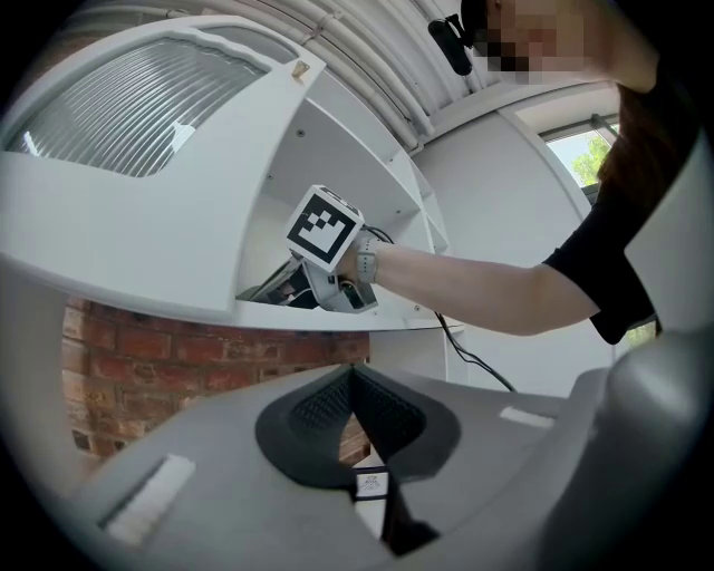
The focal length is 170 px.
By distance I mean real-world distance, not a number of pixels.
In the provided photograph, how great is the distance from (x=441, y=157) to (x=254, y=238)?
5.104ft

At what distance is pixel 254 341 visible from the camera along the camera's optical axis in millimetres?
341

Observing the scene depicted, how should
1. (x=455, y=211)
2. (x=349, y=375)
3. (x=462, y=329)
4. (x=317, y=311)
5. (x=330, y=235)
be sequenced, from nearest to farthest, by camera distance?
(x=349, y=375) → (x=317, y=311) → (x=330, y=235) → (x=462, y=329) → (x=455, y=211)

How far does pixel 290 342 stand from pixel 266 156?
408 millimetres

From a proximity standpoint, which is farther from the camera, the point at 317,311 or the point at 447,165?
the point at 447,165

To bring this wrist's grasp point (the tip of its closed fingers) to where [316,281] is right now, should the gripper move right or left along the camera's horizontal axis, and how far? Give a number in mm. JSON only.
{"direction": "left", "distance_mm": 50}

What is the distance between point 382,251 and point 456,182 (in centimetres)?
128.8

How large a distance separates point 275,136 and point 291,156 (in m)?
0.224

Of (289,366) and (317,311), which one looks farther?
(289,366)

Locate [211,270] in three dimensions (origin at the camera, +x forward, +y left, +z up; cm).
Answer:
(6.5, 6.8, 0.6)

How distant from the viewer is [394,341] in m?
0.442

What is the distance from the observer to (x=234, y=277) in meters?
0.074

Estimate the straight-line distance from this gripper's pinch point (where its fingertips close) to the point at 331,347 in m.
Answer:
0.418

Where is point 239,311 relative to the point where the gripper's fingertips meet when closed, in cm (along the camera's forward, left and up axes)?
(-2.7, 7.3, 3.8)

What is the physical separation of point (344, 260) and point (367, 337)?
478mm

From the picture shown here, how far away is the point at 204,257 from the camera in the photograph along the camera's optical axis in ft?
0.208

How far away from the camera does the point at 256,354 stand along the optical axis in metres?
0.336

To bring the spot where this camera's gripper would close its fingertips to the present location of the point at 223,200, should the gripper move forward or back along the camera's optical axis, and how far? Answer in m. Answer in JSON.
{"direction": "back", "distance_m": 0.037}

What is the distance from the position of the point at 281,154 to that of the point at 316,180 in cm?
9.5

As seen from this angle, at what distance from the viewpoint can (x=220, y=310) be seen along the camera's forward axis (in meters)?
0.066

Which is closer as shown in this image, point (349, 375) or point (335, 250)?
point (349, 375)

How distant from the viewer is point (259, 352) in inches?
13.49

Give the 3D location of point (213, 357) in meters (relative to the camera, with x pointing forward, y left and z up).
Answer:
(0.270, 0.292, -0.152)

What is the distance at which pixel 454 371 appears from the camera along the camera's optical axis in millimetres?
529

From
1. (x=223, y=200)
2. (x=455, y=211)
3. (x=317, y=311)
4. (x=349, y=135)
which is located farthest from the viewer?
(x=455, y=211)

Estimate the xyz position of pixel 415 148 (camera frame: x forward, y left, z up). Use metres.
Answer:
(1.079, -0.475, 1.067)

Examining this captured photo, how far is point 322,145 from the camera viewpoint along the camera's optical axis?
26.1 cm
